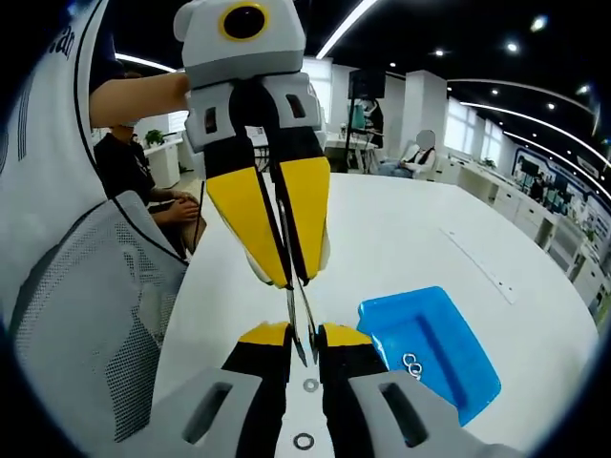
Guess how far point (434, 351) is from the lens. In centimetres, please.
18.1 cm.
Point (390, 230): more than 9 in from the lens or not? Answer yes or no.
Yes.
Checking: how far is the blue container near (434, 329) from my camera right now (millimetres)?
202 mm.
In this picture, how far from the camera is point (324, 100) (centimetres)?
370.6 cm.
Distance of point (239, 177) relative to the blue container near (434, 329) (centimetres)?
27.3 cm.
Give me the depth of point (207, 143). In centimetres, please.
8.0 cm.
